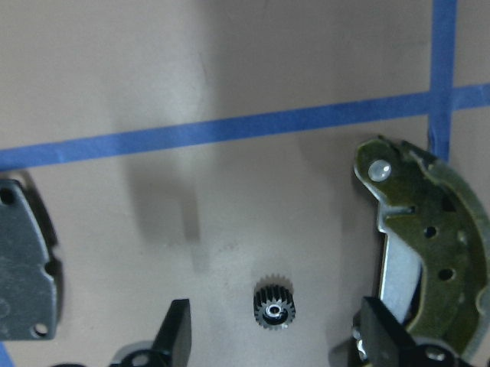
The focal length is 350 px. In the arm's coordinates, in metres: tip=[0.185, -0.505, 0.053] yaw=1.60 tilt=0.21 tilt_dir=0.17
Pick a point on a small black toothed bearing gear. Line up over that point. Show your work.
Small black toothed bearing gear: at (274, 311)
Where the gripper would land: (269, 277)
Gap right in the picture ≈ 0.003 m
Gap up in the picture ≈ -0.016 m
Picture right, in the arm's axes = (cos(yaw), sin(yaw)) = (cos(1.60), sin(1.60)) = (-0.029, 1.000)
Picture up, in the arm's axes = (-sin(yaw), cos(yaw)) = (-1.000, -0.029)
Move = gap right × picture right + gap up × picture up = 0.003 × (-0.029, 1.000) + (-0.016) × (-1.000, -0.029) = (0.016, 0.003) m
Goal = tip + move = (0.185, -0.505) + (0.016, 0.003) = (0.201, -0.502) m
Distance to move = √(0.016² + 0.003²) = 0.016 m
Lined up before the move (within 0.02 m)? 0.016 < 0.02, so yes
